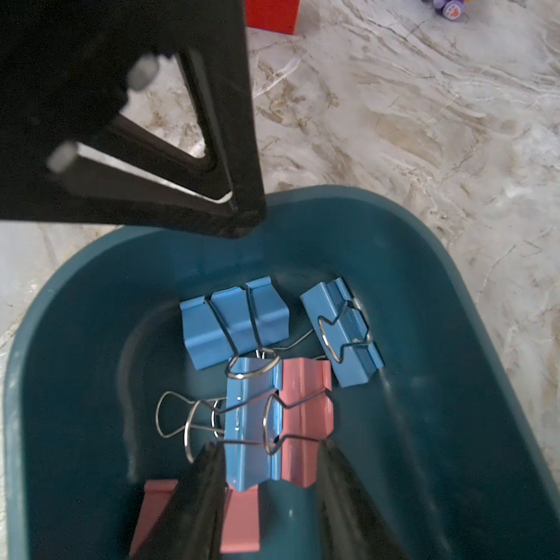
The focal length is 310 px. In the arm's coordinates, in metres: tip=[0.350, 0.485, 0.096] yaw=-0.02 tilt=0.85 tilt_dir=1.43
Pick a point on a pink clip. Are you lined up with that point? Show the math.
Pink clip: pixel (307, 421)
Where the gripper would land, going straight down: (258, 443)
Error right in the picture ≈ 0.023 m
Error up in the picture ≈ 0.008 m
Picture right, in the arm's axes = (cos(yaw), sin(yaw)) = (cos(-0.02), sin(-0.02)) = (1.000, -0.020)
Picture up, in the arm's axes = (-sin(yaw), cos(yaw)) = (0.020, 1.000)
Move = error right * picture right + error up * picture up = 0.023 * (1.000, -0.020) + 0.008 * (0.020, 1.000) = (0.023, 0.008) m
Target = tip + move = (0.350, 0.485) + (0.023, 0.008) = (0.373, 0.493) m
Length of the move = sqrt(0.023^2 + 0.008^2) = 0.024 m
Lined up (within 0.02 m)? 0.024 >= 0.02, so no
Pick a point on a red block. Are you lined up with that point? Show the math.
Red block: pixel (270, 20)
Where the gripper would land, going straight down: (258, 443)
Error right in the picture ≈ 0.002 m
Error up in the picture ≈ 0.269 m
Picture right, in the arm's axes = (cos(yaw), sin(yaw)) = (cos(-0.02), sin(-0.02)) = (1.000, -0.020)
Picture up, in the arm's axes = (-sin(yaw), cos(yaw)) = (0.020, 1.000)
Move = error right * picture right + error up * picture up = 0.002 * (1.000, -0.020) + 0.269 * (0.020, 1.000) = (0.007, 0.269) m
Target = tip + move = (0.350, 0.485) + (0.007, 0.269) = (0.357, 0.754) m
Length of the move = sqrt(0.007^2 + 0.269^2) = 0.269 m
Lined up (within 0.02 m)? 0.269 >= 0.02, so no
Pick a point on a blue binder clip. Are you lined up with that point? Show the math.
Blue binder clip: pixel (339, 323)
Where the gripper would land, going straight down: (258, 443)
Error right in the picture ≈ 0.040 m
Error up in the picture ≈ 0.052 m
Picture right, in the arm's axes = (cos(yaw), sin(yaw)) = (cos(-0.02), sin(-0.02)) = (1.000, -0.020)
Picture up, in the arm's axes = (-sin(yaw), cos(yaw)) = (0.020, 1.000)
Move = error right * picture right + error up * picture up = 0.040 * (1.000, -0.020) + 0.052 * (0.020, 1.000) = (0.041, 0.051) m
Target = tip + move = (0.350, 0.485) + (0.041, 0.051) = (0.391, 0.536) m
Length of the move = sqrt(0.041^2 + 0.051^2) = 0.065 m
Lined up (within 0.02 m)? 0.065 >= 0.02, so no
